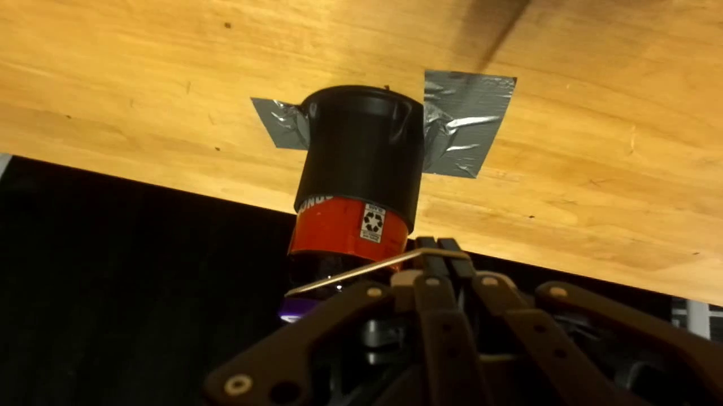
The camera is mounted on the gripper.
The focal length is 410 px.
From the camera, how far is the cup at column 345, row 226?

9.2 inches.

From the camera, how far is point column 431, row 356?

3.3 inches.

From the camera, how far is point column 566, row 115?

9.5 inches.

